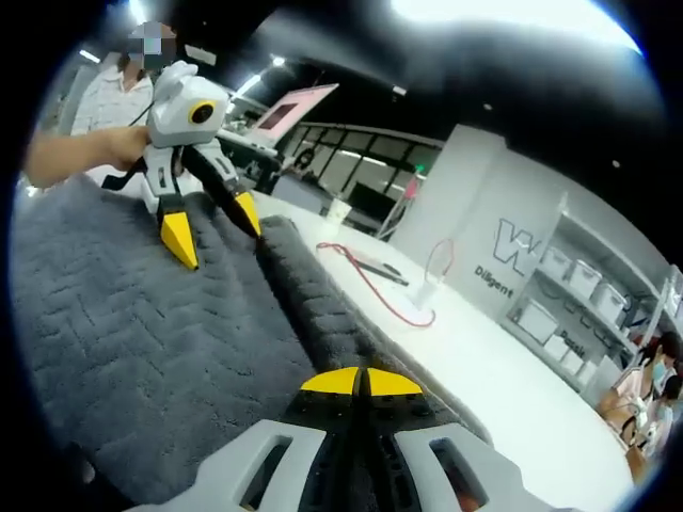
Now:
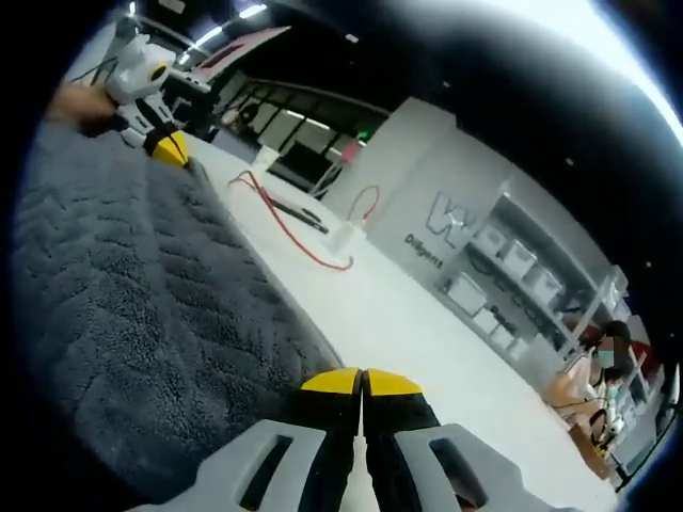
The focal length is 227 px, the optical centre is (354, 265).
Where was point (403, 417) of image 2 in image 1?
on the gripper
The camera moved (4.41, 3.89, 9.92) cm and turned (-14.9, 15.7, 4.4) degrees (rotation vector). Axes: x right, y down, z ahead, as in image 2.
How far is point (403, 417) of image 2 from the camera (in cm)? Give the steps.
Match in image 1: it moves with the camera, so can't triangulate
Estimated depth ≈ 6.5 cm
